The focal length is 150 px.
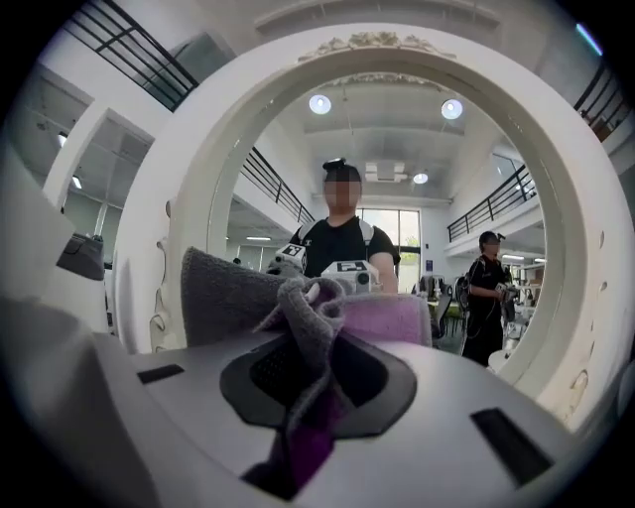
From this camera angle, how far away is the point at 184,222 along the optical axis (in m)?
0.14

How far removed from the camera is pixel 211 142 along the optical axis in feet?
0.52

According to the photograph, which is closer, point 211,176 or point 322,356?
point 322,356

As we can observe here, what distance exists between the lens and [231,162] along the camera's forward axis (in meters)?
0.19

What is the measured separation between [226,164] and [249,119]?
3.69 inches

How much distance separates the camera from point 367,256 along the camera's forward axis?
1.901 feet

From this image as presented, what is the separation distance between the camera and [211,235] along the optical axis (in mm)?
177

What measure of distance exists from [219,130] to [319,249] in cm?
51.7

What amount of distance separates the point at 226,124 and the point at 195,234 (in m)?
0.17

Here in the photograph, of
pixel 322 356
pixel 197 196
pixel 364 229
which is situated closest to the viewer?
pixel 322 356

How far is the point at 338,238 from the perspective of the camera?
0.62 m

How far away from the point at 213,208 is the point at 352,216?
599 millimetres

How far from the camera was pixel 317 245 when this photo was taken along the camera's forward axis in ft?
2.09

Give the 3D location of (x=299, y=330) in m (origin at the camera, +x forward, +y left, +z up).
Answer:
(0.084, 0.013, -0.048)

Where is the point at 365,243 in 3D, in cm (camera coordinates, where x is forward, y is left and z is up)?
(59.5, -18.3, 3.4)

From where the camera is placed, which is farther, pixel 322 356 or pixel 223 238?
pixel 223 238

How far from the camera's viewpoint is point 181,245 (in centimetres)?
13.6

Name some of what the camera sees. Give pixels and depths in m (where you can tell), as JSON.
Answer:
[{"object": "mirror", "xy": [397, 149]}, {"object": "cloth", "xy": [298, 308], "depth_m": 0.080}]
